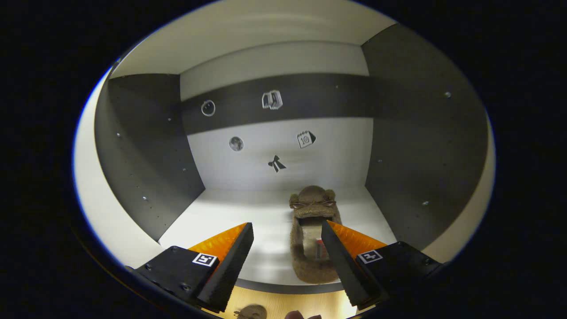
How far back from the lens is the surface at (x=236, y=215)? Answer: 0.305 m
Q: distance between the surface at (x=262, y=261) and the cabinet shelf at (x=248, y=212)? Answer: 0.149 m
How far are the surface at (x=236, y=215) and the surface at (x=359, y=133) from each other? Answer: 0.368 m
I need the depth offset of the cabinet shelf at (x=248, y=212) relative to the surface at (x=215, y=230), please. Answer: 0.058 m
